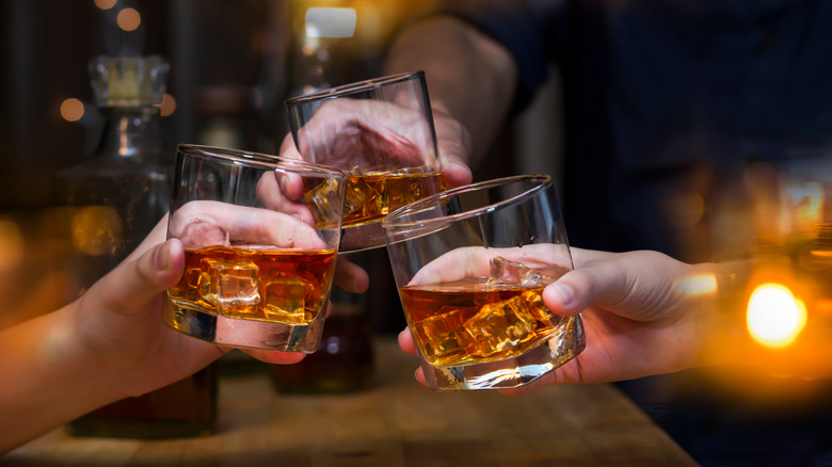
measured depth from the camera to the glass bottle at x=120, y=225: 76.3 cm.
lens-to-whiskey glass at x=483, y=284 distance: 56.0 cm.
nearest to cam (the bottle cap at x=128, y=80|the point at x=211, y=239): The point at x=211, y=239.
